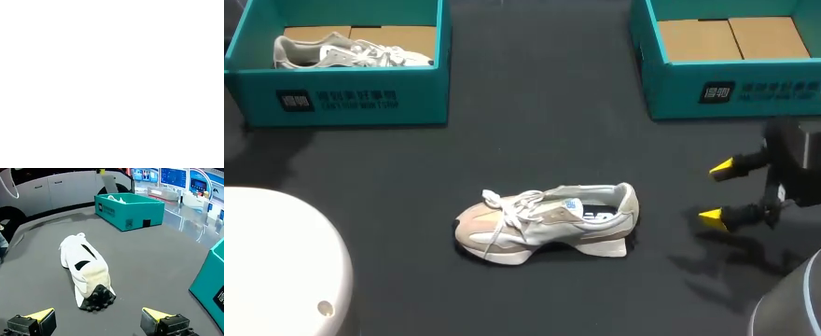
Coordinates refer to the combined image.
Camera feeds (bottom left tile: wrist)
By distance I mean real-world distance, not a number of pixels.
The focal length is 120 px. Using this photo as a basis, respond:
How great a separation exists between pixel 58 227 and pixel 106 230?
1.004 feet

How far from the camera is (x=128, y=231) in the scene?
23.40 inches

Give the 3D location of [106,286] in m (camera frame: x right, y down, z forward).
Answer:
(-0.009, 0.067, 0.227)

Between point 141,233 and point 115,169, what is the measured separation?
107.60 inches

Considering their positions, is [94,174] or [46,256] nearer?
[46,256]

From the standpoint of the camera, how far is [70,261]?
0.266 m

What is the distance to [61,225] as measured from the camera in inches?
27.11

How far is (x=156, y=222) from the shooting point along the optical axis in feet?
2.166

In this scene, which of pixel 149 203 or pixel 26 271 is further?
pixel 149 203

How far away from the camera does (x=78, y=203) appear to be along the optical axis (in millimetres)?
2513

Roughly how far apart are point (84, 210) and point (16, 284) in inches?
32.00

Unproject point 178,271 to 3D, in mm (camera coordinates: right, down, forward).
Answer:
(228, 57, 362)

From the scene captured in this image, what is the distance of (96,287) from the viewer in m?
0.209

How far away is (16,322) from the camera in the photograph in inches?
2.13

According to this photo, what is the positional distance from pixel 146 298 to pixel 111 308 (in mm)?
93

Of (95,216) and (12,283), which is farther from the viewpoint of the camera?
(95,216)

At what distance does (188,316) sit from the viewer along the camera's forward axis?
225 mm
